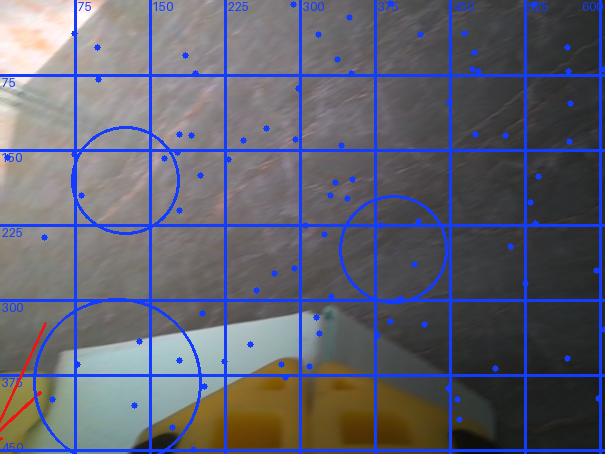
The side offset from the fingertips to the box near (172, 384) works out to 4.0 centimeters to the left.
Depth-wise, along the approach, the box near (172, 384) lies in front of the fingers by 2.3 centimeters.
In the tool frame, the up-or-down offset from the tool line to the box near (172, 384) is 2.5 centimeters down.
